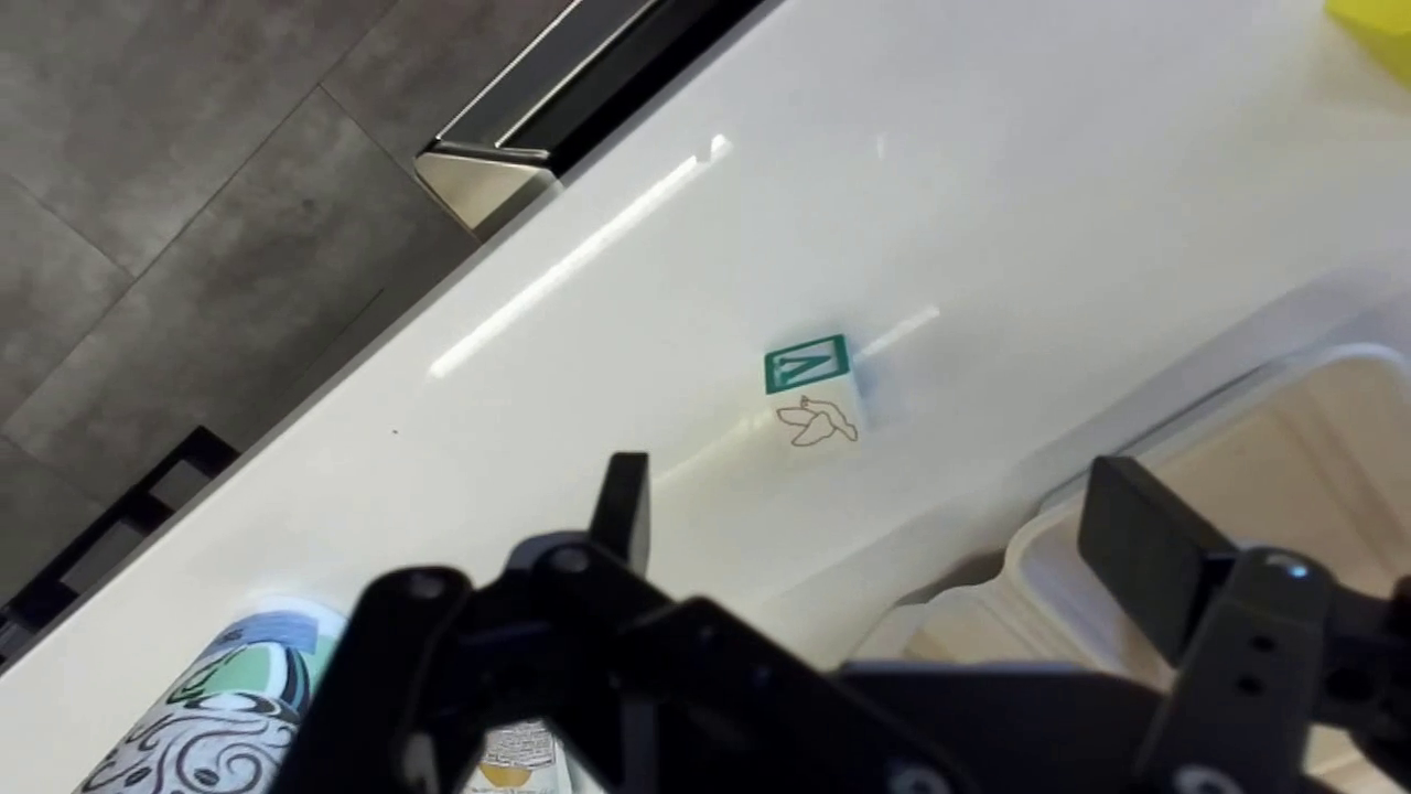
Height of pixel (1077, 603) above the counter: 0.02 m.
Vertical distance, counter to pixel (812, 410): 0.03 m.
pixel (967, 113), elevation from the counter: 0.00 m.
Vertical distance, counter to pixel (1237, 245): 0.00 m.
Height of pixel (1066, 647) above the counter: 0.03 m.
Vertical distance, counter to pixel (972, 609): 0.03 m.
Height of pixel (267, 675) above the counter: 0.05 m.
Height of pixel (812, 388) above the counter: 0.03 m.
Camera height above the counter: 0.26 m.
